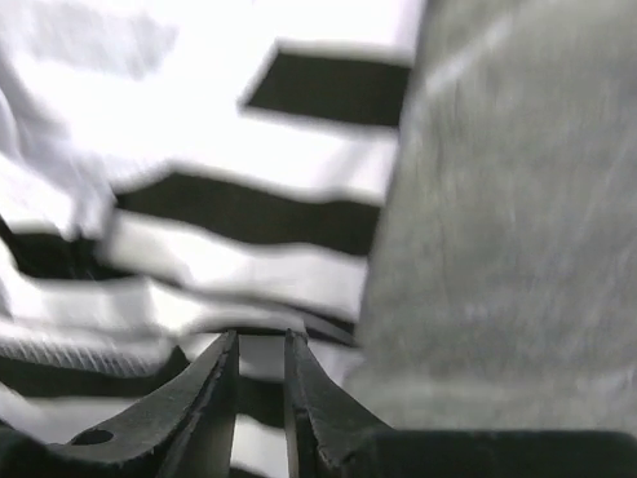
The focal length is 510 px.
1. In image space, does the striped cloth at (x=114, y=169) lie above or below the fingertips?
above
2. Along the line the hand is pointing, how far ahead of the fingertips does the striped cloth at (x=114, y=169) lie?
51 mm
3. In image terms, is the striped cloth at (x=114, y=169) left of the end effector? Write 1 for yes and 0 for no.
1
